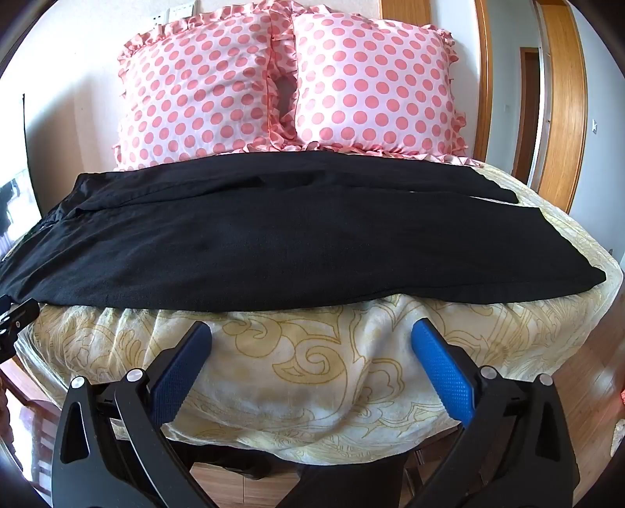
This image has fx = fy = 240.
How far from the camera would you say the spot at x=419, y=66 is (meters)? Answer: 0.363 metres.
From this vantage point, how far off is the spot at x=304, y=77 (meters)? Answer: 0.421 metres.
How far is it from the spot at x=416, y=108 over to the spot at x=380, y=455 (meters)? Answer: 0.543 metres.
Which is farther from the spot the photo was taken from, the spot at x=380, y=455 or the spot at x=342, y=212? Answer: The spot at x=342, y=212.
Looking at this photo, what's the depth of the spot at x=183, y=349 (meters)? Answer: 0.078 metres.
